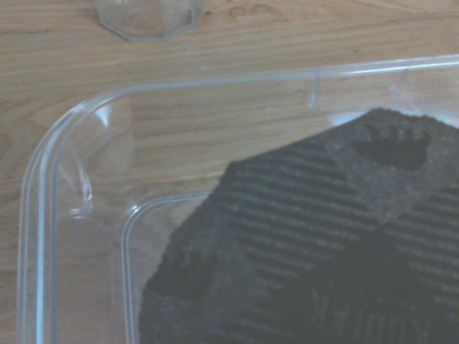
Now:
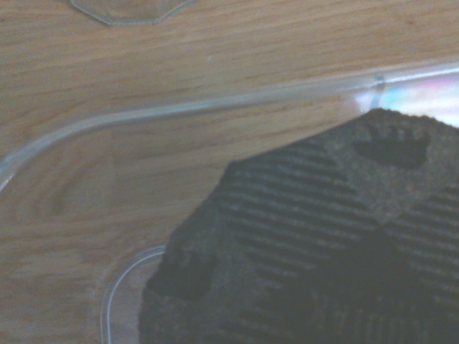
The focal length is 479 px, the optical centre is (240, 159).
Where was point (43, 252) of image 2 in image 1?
[79, 196]
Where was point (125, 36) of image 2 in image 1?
[141, 48]
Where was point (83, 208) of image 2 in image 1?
[109, 167]
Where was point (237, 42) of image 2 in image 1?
[226, 57]
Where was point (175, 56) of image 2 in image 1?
[179, 65]
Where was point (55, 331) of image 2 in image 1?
[87, 250]
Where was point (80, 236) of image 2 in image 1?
[106, 187]
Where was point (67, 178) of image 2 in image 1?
[97, 146]
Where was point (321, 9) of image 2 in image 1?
[289, 37]
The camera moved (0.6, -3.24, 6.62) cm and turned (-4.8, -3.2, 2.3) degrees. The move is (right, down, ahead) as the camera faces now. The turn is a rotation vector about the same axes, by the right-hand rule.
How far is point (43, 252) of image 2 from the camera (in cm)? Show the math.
In image 1: (79, 196)
Lens distortion: small
Corrected for the turn = (79, 196) rotated by (4.8, 3.2, -2.3) degrees = (110, 161)
Disparity in y = 161 - 252 = -91 px
Pixels from centre = 161 - 159 = 2 px
Depth = (focal length · move down - pixels from centre · move ahead) / disparity = (479 · (-3.24) - 2 · 6.62) / (-91) = (-1551.96 - 13.24) / (-91) = -1565.2 / (-91) = 17.2 cm
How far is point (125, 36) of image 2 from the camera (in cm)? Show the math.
In image 1: (141, 48)
Lens distortion: small
Corrected for the turn = (141, 48) rotated by (4.8, 3.2, -2.3) degrees = (161, 10)
Disparity in x = 161 - 125 = 36 px
Pixels from centre = 161 - 240 = -79 px
Depth = (focal length · move right - pixels from centre · move ahead) / disparity = (479 · 0.6 - (-79) · 6.62) / 36 = (287.4 - (-522.98)) / 36 = 810.38 / 36 = 22.5 cm
